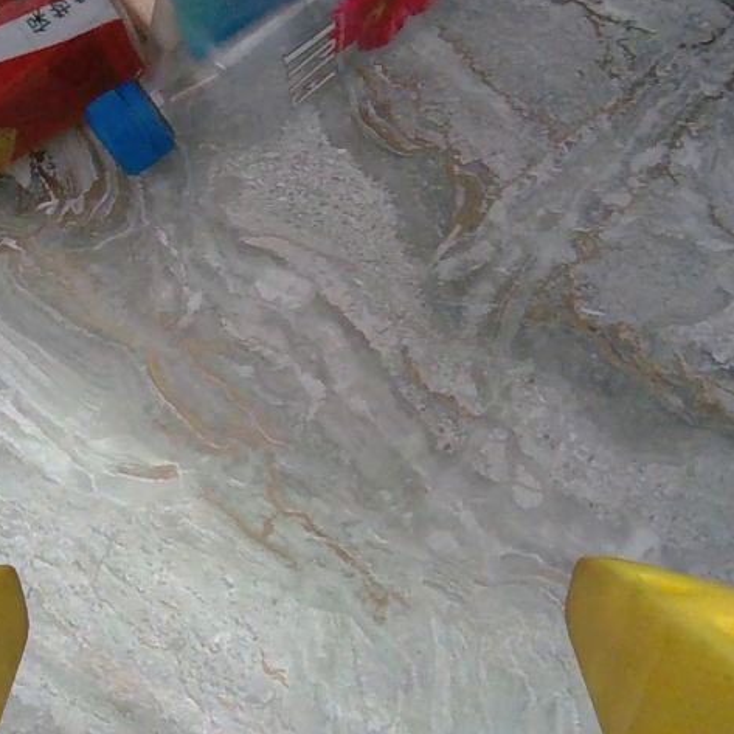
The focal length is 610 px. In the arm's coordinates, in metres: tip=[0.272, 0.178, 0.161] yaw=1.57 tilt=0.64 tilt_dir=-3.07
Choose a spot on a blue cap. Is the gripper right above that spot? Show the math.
Blue cap: at (129, 128)
Where the gripper would land: (317, 526)
Gap right in the picture ~ -0.064 m
Gap up in the picture ~ 0.148 m
Picture right, in the arm's axes = (cos(yaw), sin(yaw)) = (cos(1.57), sin(1.57)) = (0.001, 1.000)
Picture up, in the arm's axes = (-sin(yaw), cos(yaw)) = (-1.000, 0.001)
Move = gap right * picture right + gap up * picture up = -0.064 * (0.001, 1.000) + 0.148 * (-1.000, 0.001) = (-0.148, -0.064) m
Target = tip + move = (0.272, 0.178) + (-0.148, -0.064) = (0.124, 0.114) m
Distance to move = sqrt((-0.148)**2 + (-0.064)**2) = 0.161 m
Lined up (within 0.02 m)? 0.161 >= 0.02, so no
